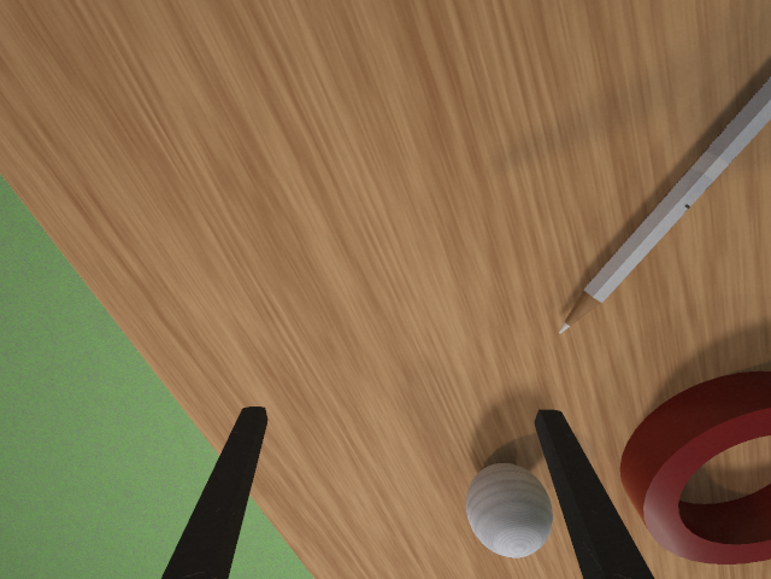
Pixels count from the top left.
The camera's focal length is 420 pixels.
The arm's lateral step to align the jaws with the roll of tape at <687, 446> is 13.4 centimeters to the right.
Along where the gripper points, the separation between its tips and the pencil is 8.0 centimeters.
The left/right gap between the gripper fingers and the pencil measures 10.7 centimeters to the right.
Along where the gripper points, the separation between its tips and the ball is 2.8 centimeters.
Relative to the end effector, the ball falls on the right.
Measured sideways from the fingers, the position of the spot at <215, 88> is 6.8 centimeters to the left.
